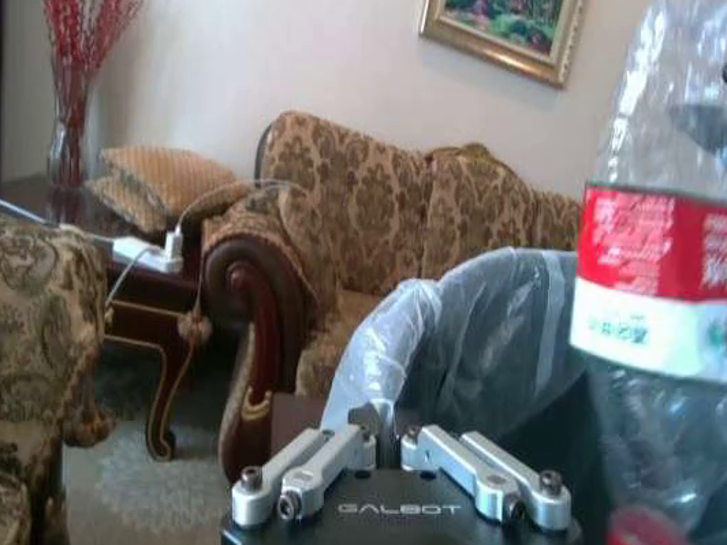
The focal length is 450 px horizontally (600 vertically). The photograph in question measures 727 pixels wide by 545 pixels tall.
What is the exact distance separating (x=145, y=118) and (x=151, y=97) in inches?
2.87

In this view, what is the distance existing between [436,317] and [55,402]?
755mm

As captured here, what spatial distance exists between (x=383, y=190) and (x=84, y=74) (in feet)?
4.118

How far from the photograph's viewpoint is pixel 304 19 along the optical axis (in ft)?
6.649

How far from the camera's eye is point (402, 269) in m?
1.945

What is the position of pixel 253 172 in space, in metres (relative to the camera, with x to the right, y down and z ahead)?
(-0.508, -0.346, 2.047)

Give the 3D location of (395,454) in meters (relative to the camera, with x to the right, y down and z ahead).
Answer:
(0.013, 0.055, 0.179)

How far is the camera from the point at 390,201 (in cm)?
193.7

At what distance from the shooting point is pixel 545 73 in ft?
7.372

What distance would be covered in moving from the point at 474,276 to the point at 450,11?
2132mm

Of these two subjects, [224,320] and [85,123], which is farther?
[85,123]

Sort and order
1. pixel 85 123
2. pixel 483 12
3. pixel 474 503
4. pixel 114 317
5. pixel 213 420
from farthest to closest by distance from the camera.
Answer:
pixel 483 12
pixel 85 123
pixel 213 420
pixel 114 317
pixel 474 503

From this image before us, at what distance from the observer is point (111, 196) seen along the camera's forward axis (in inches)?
64.24

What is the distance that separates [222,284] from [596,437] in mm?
1170

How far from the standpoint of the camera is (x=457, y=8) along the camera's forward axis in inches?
83.62

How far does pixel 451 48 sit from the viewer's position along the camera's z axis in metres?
2.167

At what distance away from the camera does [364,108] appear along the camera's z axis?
214.4 cm

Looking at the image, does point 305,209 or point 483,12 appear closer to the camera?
point 305,209

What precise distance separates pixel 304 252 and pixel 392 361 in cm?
125.3

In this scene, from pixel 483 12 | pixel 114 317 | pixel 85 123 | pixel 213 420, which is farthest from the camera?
pixel 483 12

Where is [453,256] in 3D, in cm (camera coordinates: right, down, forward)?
(39.1, -5.5, 194.9)

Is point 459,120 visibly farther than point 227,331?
Yes

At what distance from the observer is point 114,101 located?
76.75 inches
